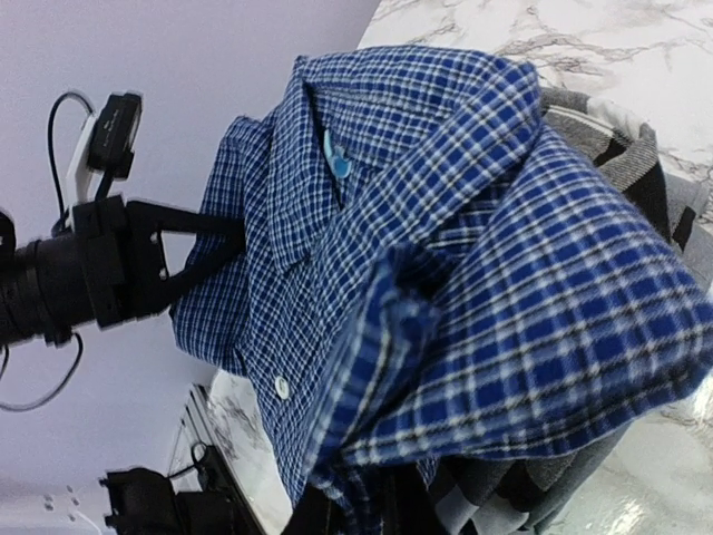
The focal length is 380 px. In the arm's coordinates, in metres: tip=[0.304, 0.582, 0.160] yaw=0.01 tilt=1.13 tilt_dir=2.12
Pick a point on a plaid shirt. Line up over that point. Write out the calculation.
Plaid shirt: at (464, 295)
Where the gripper would land: (538, 430)
Error right in the picture ≈ 0.037 m (as if seen from straight overhead; perspective puts the point's pixel left of the landing spot)
Error up in the picture ≈ 0.038 m
Picture right, in the arm's axes = (cos(yaw), sin(yaw)) = (cos(0.01), sin(0.01)) = (1.000, 0.010)
Picture up, in the arm's axes = (-sin(yaw), cos(yaw)) = (-0.010, 1.000)
Move = error right × picture right + error up × picture up = 0.037 × (1.000, 0.010) + 0.038 × (-0.010, 1.000) = (0.037, 0.038) m
New position = tip + move = (0.304, 0.582) + (0.037, 0.038) = (0.341, 0.620) m
Distance to move = √(0.037² + 0.038²) = 0.053 m
Already lined up (within 0.02 m)? 0.053 ≥ 0.02, so no
